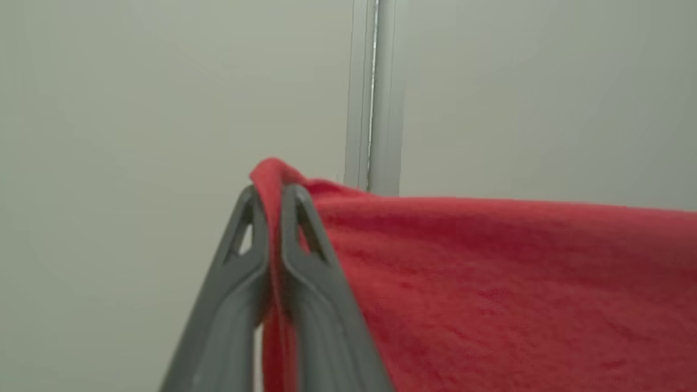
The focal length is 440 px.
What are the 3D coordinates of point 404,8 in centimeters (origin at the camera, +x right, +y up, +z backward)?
(7.4, 24.8, -57.5)

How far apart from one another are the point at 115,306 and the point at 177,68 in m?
0.282

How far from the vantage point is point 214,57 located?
48.9 centimetres

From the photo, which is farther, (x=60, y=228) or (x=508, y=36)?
(x=508, y=36)

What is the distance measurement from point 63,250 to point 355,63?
40.9 centimetres

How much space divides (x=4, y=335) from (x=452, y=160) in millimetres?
580

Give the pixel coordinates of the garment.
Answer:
(561, 324)

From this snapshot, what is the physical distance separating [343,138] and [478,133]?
0.195m

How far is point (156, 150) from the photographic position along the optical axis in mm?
470

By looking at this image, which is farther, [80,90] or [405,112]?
[405,112]

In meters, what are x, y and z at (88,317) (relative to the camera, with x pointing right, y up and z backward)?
(-0.290, -0.138, -0.458)

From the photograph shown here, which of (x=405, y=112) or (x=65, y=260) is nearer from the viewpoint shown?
(x=65, y=260)

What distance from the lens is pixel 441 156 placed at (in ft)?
1.972

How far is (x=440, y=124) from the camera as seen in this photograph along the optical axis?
1.964 ft

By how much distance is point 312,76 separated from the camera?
20.77 inches

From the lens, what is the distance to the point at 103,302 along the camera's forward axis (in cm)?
46.1

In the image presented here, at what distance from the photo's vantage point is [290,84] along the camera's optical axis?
1.702 feet

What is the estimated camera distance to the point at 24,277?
436mm
